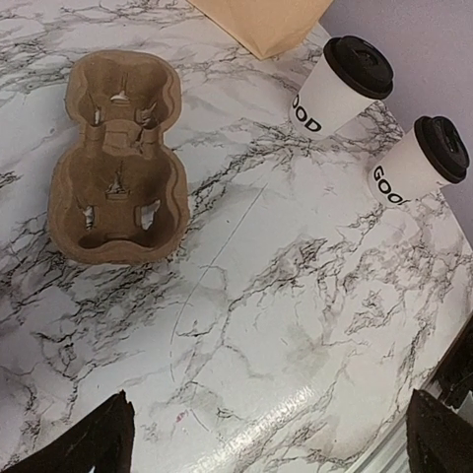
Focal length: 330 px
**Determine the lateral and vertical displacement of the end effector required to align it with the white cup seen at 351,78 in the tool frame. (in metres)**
right: 0.083 and up: 0.113

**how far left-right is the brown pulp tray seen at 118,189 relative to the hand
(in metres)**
left: 0.130

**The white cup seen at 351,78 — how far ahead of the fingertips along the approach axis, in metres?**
0.279

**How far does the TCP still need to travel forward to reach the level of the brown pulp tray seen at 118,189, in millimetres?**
199

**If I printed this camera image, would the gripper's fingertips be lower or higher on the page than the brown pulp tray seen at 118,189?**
lower

